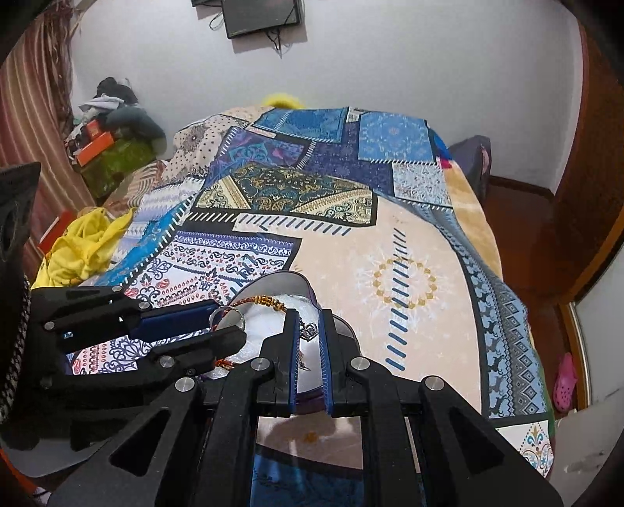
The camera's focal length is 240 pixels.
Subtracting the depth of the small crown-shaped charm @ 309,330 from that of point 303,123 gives nineteen inches.
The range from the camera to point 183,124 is fifty-one inches.
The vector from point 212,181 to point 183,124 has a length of fifty-one inches.
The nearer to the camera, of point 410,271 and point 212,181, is point 410,271.
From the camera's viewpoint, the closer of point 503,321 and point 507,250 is point 503,321.
